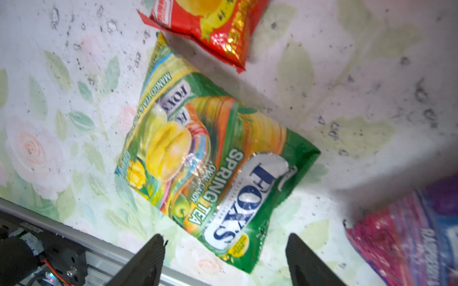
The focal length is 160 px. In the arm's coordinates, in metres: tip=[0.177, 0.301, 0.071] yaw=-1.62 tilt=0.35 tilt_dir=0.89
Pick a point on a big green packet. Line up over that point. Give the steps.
Big green packet: at (213, 162)
Going straight down, the gripper lands at: (229, 225)
Offset right in the picture: about -0.012 m
Offset up in the picture: about 0.039 m
Picture right, in the arm's axes = (cos(yaw), sin(yaw)) = (cos(-1.62), sin(-1.62)) = (-0.049, -0.999)
Picture up, in the arm's axes = (-sin(yaw), cos(yaw)) = (0.999, -0.049)
Move = offset right * picture right + offset up * picture up = -0.012 * (-0.049, -0.999) + 0.039 * (0.999, -0.049) = (0.040, 0.010) m
New position = tip + move = (0.177, 0.301) + (0.040, 0.010) = (0.217, 0.311) m
Distance to move = sqrt(0.040^2 + 0.010^2) = 0.041 m
Lined up before the move (within 0.02 m)? 0.041 >= 0.02, so no
